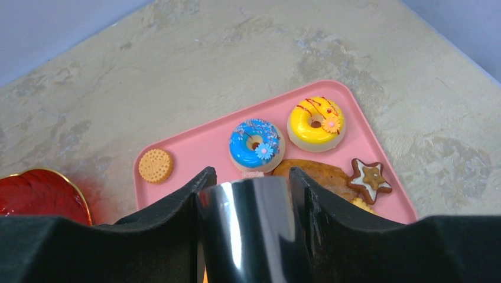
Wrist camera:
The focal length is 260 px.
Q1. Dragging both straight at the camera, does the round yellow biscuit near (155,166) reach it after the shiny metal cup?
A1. yes

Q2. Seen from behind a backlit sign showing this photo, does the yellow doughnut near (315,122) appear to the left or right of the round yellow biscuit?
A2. left

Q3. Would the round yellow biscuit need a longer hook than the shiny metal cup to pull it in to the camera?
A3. yes

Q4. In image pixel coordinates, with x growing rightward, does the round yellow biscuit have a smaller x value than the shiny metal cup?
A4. yes

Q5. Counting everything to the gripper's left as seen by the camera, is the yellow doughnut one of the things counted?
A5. no

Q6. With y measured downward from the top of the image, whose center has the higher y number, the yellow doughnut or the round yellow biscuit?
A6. the round yellow biscuit

